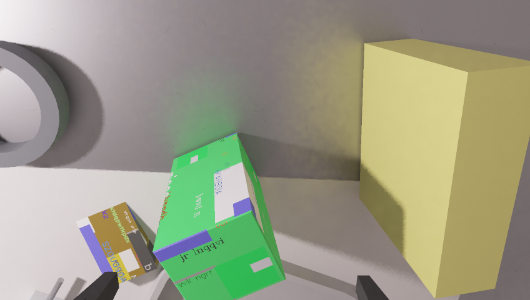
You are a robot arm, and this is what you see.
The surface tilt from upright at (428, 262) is 0°.
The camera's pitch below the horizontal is 66°.
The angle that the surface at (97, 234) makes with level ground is 15°.
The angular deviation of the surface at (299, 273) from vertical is 0°.
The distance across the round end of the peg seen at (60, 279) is 0.6 cm.
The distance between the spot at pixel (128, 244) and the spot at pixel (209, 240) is 18.3 cm.
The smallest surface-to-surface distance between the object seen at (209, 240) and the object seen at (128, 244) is 6.4 cm.
